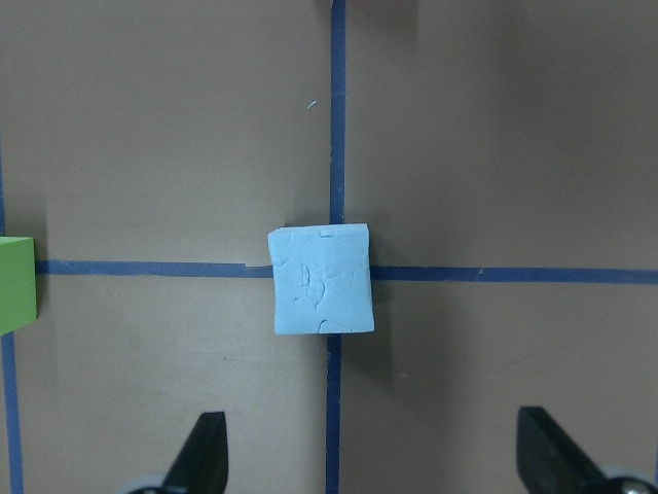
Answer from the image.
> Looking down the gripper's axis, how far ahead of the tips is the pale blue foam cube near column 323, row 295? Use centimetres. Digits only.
11.8
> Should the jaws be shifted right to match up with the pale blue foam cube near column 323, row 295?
No
